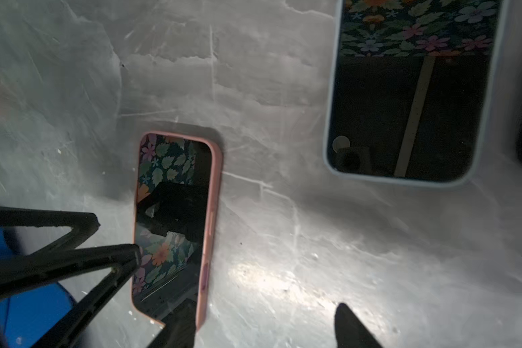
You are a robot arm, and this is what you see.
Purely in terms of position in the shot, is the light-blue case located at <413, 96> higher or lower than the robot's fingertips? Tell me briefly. The light-blue case located at <413, 96> is higher in the shot.
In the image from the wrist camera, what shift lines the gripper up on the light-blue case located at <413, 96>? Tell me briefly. Needs 3.2 inches right and 2.9 inches up to point at the light-blue case located at <413, 96>.
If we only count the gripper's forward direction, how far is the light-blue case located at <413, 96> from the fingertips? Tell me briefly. The light-blue case located at <413, 96> is 2.6 inches ahead.
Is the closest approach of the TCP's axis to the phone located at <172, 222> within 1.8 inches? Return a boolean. false
